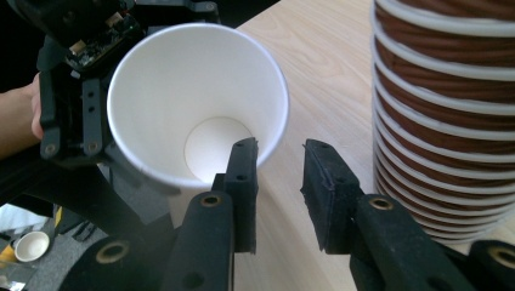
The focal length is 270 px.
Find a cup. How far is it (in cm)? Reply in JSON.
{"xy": [197, 96], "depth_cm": 18.1}
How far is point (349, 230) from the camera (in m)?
0.074
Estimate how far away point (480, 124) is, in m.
0.091
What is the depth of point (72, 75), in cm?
15.8
